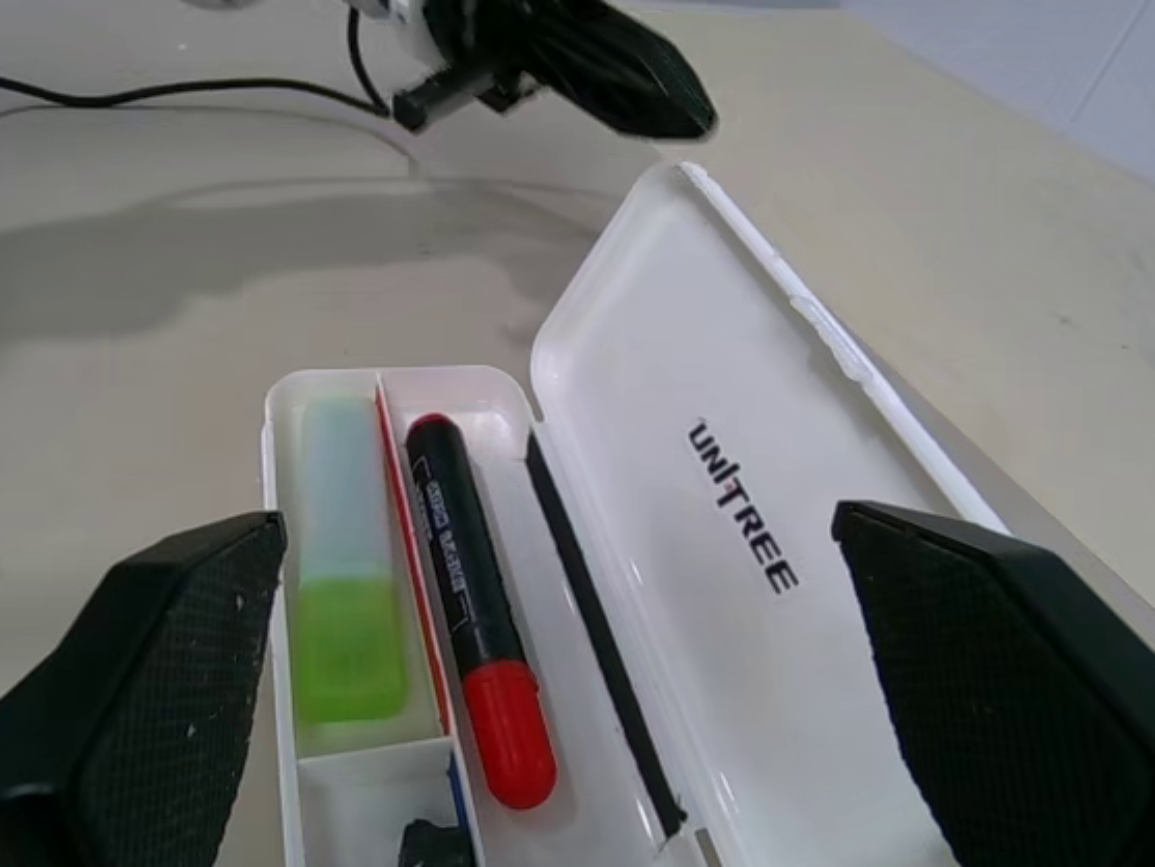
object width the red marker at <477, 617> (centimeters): 1.7
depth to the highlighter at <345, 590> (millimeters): 223
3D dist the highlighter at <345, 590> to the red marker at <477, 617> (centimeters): 3.7
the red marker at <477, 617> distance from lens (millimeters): 222
